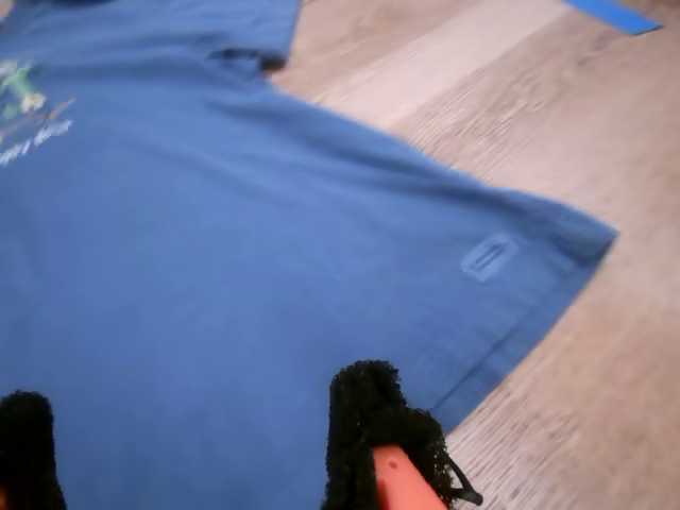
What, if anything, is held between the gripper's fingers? Nothing is held between them.
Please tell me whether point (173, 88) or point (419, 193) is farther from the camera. Point (173, 88) is the more distant one.
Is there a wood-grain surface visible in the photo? Yes, there is.
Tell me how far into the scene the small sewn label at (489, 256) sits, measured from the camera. The depth is 219 millimetres.
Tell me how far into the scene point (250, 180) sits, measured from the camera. That's 251 millimetres.
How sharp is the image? The image is somewhat blurry, with soft details throughout.
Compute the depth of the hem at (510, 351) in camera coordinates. 199 millimetres.
